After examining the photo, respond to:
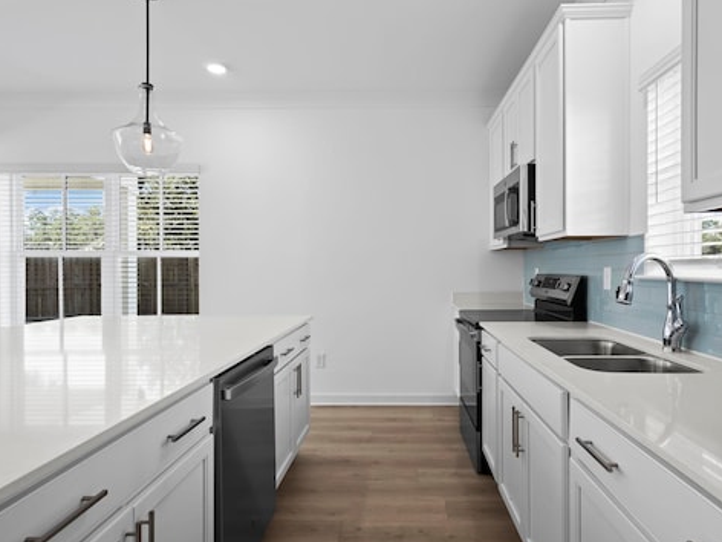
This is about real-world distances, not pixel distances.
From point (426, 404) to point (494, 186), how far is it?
1.90m

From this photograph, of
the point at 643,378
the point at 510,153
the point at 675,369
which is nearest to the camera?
the point at 643,378

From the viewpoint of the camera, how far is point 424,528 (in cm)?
217

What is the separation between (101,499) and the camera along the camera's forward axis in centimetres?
94

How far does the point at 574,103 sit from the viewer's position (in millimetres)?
2181

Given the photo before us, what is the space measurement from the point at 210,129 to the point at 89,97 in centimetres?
104

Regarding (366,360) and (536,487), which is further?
(366,360)

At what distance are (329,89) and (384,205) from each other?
3.44 ft

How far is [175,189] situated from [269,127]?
987mm

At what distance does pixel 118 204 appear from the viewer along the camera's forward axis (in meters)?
4.47

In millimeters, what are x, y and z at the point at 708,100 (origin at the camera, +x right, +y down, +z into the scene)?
(808, -396, 1088)

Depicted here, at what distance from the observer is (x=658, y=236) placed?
6.45 ft

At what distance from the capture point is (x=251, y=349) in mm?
1846

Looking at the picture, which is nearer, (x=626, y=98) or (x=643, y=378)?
(x=643, y=378)

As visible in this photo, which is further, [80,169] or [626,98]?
[80,169]

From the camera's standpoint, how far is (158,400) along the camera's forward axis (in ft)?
3.70

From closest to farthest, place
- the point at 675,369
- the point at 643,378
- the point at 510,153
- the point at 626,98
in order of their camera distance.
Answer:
1. the point at 643,378
2. the point at 675,369
3. the point at 626,98
4. the point at 510,153

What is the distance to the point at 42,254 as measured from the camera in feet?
14.9

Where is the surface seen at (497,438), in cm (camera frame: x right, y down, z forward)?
(65, 80, 230)

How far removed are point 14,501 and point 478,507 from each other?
208 centimetres

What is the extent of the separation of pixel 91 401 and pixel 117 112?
13.1ft

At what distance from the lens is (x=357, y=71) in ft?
12.2

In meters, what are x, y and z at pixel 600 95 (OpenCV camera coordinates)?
(1.10, -0.80, 2.18)
